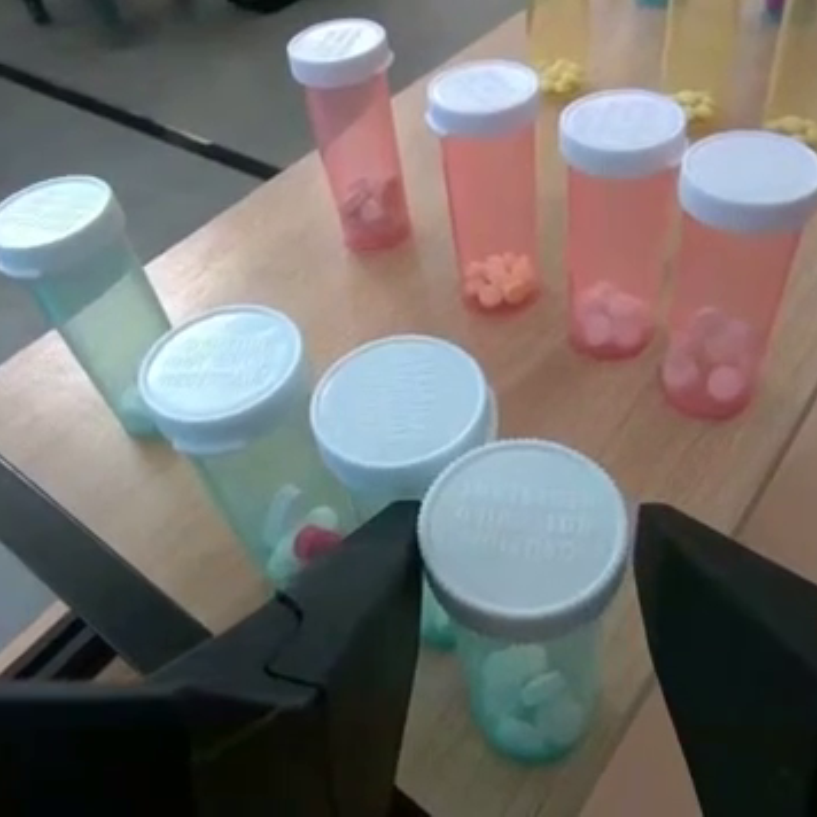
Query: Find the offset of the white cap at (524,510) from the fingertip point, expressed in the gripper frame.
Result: left by 0.4 cm, up by 1.1 cm and back by 1.2 cm
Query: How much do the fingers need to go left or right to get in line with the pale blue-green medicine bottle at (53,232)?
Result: left by 9.4 cm
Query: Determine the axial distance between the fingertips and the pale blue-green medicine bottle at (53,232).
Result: roughly 5.3 cm
